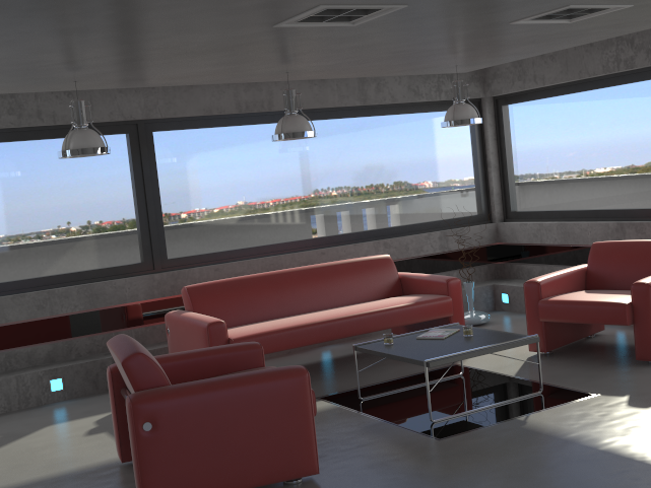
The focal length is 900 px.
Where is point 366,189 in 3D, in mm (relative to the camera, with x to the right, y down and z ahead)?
(452, -611, 10041)

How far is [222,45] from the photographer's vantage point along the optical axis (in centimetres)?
574

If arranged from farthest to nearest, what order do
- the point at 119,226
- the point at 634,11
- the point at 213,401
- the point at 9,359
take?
the point at 119,226 > the point at 9,359 > the point at 634,11 > the point at 213,401

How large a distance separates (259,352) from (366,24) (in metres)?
2.26

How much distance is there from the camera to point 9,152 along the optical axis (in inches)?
321

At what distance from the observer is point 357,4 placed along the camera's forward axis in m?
4.83

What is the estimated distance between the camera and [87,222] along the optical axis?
8516 mm

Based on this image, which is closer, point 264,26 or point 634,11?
point 264,26

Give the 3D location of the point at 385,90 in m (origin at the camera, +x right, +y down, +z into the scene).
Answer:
(0.66, -1.70, 9.97)

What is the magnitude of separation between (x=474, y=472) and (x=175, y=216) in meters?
4.77

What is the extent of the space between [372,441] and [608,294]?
9.17ft

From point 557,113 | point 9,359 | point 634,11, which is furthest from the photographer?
point 557,113

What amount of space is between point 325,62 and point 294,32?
1.65 meters

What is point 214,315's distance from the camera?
26.5 ft

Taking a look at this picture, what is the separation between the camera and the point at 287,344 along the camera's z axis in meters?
7.51

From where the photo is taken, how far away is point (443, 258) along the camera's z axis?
10402mm

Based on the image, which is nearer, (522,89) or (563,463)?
(563,463)

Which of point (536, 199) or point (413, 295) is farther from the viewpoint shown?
point (536, 199)

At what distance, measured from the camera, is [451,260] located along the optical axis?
10.5 metres

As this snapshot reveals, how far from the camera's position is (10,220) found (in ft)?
26.8

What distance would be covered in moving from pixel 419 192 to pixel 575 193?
1723 mm

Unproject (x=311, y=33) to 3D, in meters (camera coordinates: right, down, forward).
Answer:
(-0.09, -1.32, 5.67)

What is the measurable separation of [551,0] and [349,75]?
10.5ft
